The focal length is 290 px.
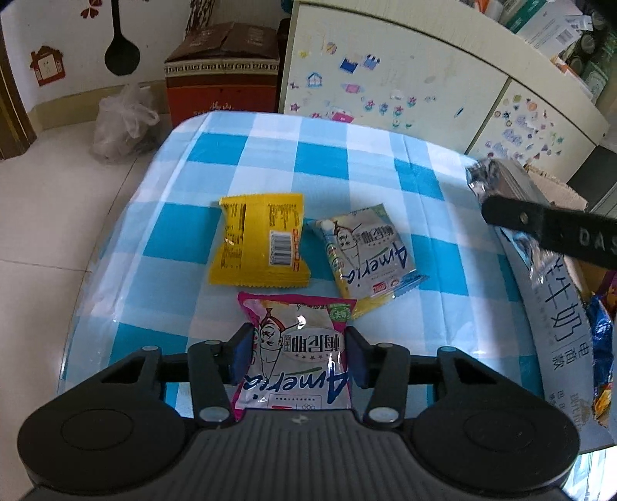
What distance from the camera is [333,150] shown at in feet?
0.957

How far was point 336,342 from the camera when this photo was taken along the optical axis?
0.133m

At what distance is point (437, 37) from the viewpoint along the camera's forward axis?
21.0 centimetres

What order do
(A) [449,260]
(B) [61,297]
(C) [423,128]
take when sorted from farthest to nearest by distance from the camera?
(B) [61,297] > (C) [423,128] > (A) [449,260]

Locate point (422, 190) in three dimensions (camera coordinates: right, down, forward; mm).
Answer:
(130, -80, 281)

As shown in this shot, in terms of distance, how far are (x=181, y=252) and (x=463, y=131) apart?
0.373m

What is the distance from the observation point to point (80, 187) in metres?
0.566

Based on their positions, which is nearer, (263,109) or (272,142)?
(272,142)

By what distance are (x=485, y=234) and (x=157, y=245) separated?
1.057 ft

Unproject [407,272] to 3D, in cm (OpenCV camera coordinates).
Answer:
(7.9, 0.6, 20.3)

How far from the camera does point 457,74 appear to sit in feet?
0.803

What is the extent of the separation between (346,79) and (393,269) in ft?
0.742

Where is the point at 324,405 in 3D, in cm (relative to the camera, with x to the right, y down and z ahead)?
(1.1, 6.4, 12.0)

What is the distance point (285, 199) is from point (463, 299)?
0.174 metres

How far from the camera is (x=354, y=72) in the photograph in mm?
265

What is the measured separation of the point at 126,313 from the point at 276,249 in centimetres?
11.8

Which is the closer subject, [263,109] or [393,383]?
[393,383]

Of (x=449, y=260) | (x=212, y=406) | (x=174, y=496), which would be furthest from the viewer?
(x=449, y=260)

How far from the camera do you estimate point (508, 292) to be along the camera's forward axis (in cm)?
23.0

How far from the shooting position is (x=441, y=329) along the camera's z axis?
0.657 ft

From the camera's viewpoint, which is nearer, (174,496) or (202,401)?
(174,496)

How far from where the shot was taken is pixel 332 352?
13.0cm

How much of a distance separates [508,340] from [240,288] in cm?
23.6
